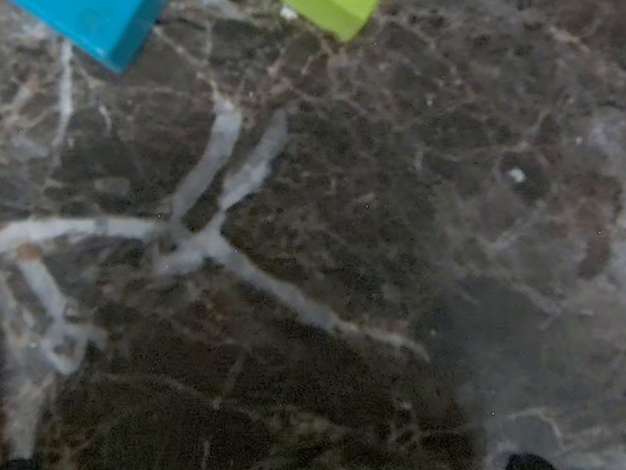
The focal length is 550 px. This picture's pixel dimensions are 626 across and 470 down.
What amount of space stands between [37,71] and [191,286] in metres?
0.046

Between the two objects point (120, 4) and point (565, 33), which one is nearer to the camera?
point (120, 4)

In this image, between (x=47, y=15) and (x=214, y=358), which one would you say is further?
(x=214, y=358)

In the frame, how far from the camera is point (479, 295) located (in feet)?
0.363

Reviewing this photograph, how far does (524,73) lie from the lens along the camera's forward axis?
0.354 ft

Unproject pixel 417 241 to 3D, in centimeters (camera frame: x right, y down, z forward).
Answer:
(1.9, 0.1, 10.8)

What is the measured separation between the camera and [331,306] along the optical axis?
0.348ft

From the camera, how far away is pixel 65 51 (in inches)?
3.65

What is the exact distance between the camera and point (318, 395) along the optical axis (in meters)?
0.107

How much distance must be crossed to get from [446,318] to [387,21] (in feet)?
0.176

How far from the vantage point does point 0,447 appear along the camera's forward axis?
98 millimetres

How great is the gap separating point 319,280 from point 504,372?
0.040m

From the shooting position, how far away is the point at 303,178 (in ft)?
0.336

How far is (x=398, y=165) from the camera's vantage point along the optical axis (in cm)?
10.5

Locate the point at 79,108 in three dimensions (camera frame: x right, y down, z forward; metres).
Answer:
(-0.042, -0.021, 0.094)

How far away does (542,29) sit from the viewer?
4.24 inches

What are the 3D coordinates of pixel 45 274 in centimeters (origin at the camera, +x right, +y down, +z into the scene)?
(-4.8, 0.6, 9.6)

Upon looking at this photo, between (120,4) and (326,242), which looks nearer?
(120,4)

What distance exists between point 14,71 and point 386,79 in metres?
0.068

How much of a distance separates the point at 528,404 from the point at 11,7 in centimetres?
11.8
